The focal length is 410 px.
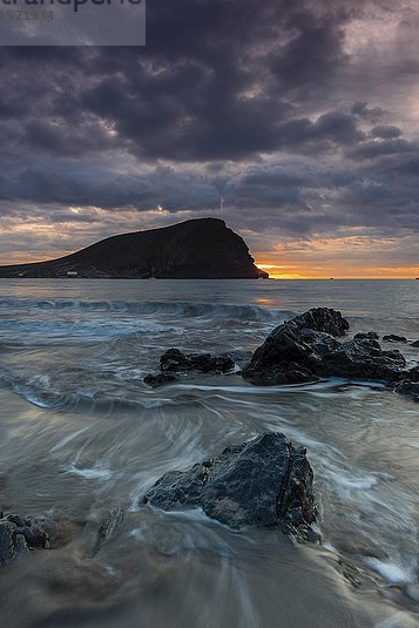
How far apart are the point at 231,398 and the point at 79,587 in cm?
629

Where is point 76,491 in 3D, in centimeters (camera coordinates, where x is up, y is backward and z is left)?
(-205, -468, 153)

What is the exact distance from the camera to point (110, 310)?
3938 centimetres

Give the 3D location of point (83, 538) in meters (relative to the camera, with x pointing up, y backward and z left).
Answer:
(-2.08, -3.76, 1.17)

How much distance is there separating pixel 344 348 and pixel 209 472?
8.74m

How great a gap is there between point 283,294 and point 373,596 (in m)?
63.8

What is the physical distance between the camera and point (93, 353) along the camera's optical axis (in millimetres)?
15378

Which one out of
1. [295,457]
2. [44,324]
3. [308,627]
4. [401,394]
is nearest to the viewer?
[308,627]

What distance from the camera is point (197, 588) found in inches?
127

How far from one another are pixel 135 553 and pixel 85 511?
97cm

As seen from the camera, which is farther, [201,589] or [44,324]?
[44,324]

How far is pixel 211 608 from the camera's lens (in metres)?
3.03

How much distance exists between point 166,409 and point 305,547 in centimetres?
497

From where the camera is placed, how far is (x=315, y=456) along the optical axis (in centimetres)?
589

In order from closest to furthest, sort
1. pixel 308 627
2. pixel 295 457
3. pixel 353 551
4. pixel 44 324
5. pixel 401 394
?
pixel 308 627
pixel 353 551
pixel 295 457
pixel 401 394
pixel 44 324

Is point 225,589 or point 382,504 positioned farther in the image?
point 382,504

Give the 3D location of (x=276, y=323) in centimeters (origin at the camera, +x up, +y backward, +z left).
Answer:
(-66, -2728, -447)

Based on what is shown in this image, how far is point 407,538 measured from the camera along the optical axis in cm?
390

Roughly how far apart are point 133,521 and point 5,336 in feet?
61.4

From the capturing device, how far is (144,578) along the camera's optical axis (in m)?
3.26

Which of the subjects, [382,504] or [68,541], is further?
[382,504]

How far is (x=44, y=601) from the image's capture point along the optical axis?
2.96 meters

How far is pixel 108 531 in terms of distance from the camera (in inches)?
152
